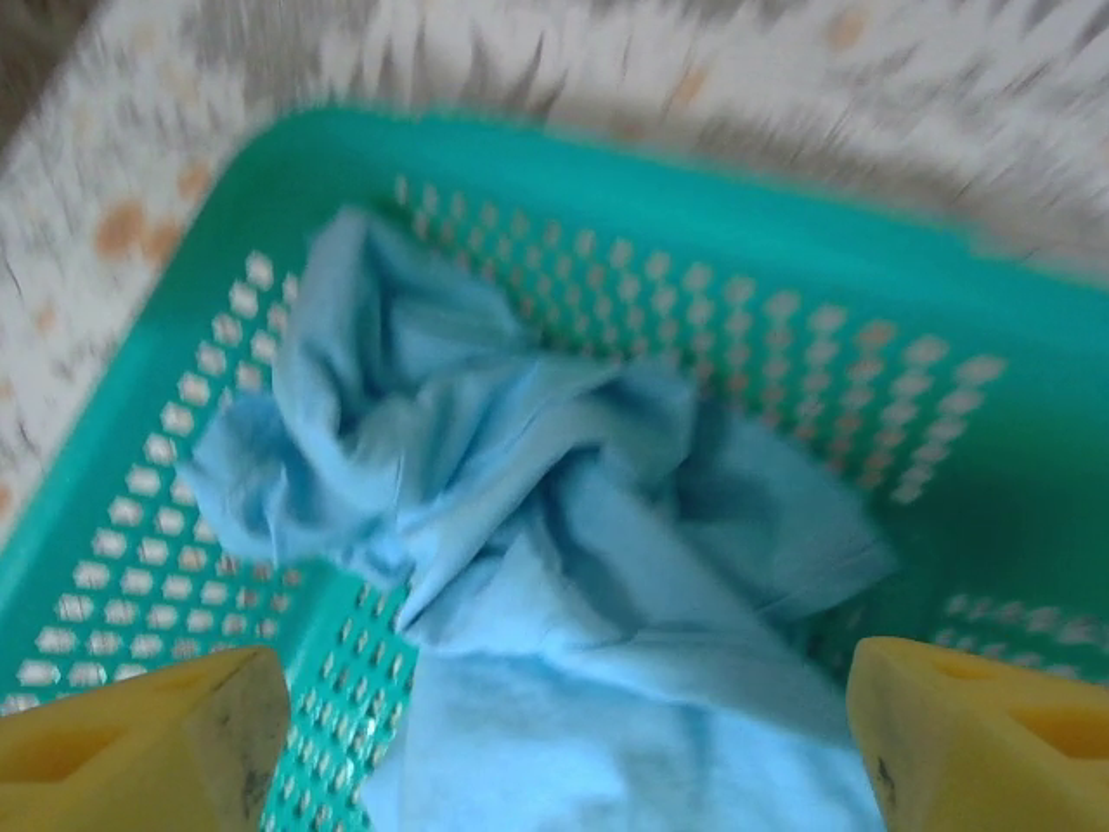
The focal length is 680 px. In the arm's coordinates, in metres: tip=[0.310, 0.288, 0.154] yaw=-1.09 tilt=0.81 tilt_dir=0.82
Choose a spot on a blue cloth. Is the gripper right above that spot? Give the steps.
Blue cloth: at (610, 545)
Where the gripper would land: (657, 659)
Offset right in the image ~ -0.012 m
Offset up in the image ~ 0.027 m
Image right, in the arm's axes = (cos(yaw), sin(yaw)) = (cos(-1.09), sin(-1.09)) = (0.462, -0.887)
Image up, in the arm's axes = (-sin(yaw), cos(yaw)) = (0.887, 0.462)
Move = offset right * image right + offset up * image up = -0.012 * (0.462, -0.887) + 0.027 * (0.887, 0.462) = (0.018, 0.023) m
Goal = tip + move = (0.310, 0.288) + (0.018, 0.023) = (0.328, 0.311) m
Distance to move = sqrt(0.018**2 + 0.023**2) = 0.029 m
Lined up (within 0.02 m)? 0.029 >= 0.02, so no
